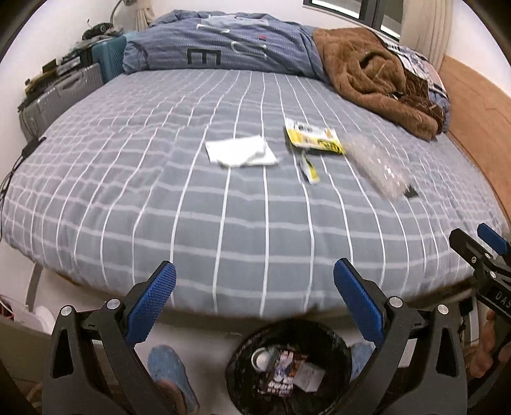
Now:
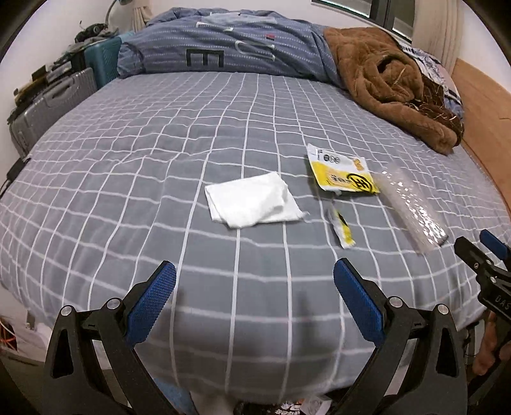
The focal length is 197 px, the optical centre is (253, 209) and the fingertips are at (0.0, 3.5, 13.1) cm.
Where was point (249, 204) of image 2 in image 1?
[237, 152]
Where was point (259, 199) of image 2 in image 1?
[245, 150]
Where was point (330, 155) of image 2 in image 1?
[304, 126]
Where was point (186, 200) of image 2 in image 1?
[191, 152]
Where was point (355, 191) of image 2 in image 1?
[323, 150]
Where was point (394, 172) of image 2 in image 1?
[363, 141]
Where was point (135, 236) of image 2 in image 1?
[150, 174]
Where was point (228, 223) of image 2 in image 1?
[222, 163]
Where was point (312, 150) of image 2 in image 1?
[289, 122]
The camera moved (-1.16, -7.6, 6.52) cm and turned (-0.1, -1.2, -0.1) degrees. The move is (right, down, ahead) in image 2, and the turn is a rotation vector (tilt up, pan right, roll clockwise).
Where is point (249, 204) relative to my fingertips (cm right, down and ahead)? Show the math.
In image 1: (237, 152)
Lens distortion: small
Without the rotation = (237, 152) rotated by (0.1, 1.2, 0.1) degrees = (241, 152)
Disparity in y = 152 − 204 = -52 px
Pixels from centre = 152 − 209 = -57 px
Depth = (focal length × move down − pixels from centre × move ahead) ÷ disparity = (197 × (-7.6) − (-57) × 6.52) ÷ (-52) = (-1497.2 − (-371.64)) ÷ (-52) = -1125.56 ÷ (-52) = 21.6 cm
Right of the camera = (x − centre x) × depth ÷ focal length = (249 − 253) × 21.6 ÷ 197 = -0.4 cm
Down from the camera = (y − centre y) × depth ÷ focal length = (204 − 209) × 21.6 ÷ 197 = -0.5 cm
Offset = (right, down, depth) − fingertips = (-0.4, -0.5, 21.6) − (0.0, 3.5, 13.1) = (-0.4, -4.0, 8.5) cm
If I closed now, would that point be between the fingertips? no
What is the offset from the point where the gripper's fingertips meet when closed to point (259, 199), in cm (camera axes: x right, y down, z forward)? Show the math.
In image 1: (245, 150)
Lens distortion: too large to triangulate
Depth by eye ≈ 21.1 cm
Right of the camera = (x − centre x) × depth ÷ focal length = (259 − 253) × 21.1 ÷ 197 = 0.6 cm
Down from the camera = (y − centre y) × depth ÷ focal length = (199 − 209) × 21.1 ÷ 197 = -1.1 cm
Offset = (right, down, depth) − fingertips = (0.6, -1.1, 21.1) − (0.0, 3.5, 13.1) = (0.6, -4.6, 8.0) cm
If I closed now, would that point be between the fingertips? no
